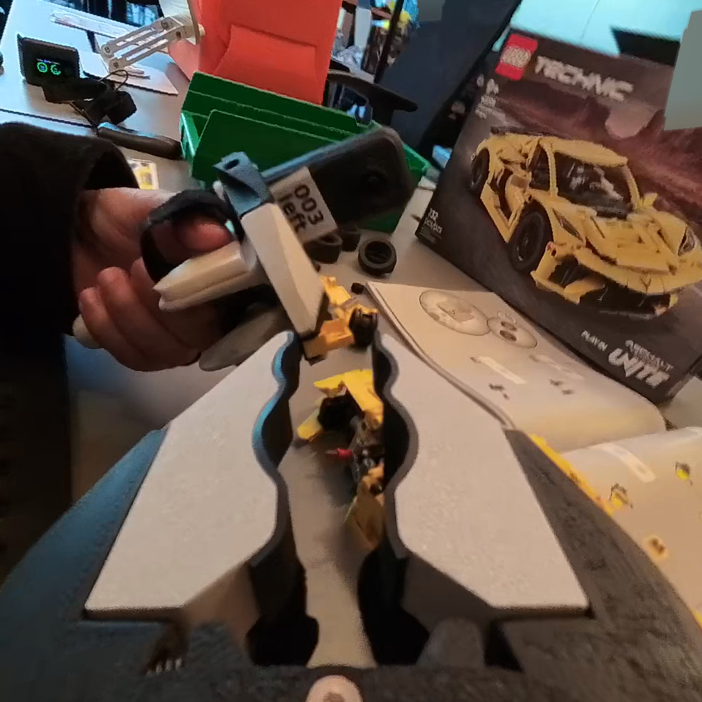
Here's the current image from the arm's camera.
Guess how far the point at (564, 366) is from the lens.
=> 48.2 cm
Guess how far the point at (68, 165) is from the lens.
=> 23.9 cm
Guess how far the point at (18, 309) is from the lens.
=> 26.4 cm
Guess how far the point at (55, 185) is from the lens.
=> 23.6 cm
Guess how far the point at (465, 288) is from the lens.
=> 59.8 cm
Guess how far the point at (17, 357) is from the lens.
=> 25.3 cm
the depth at the point at (63, 538)?
=> 6.9 cm
How long would a straight line from the point at (17, 357) to the point at (465, 288) be?
=> 48.2 cm
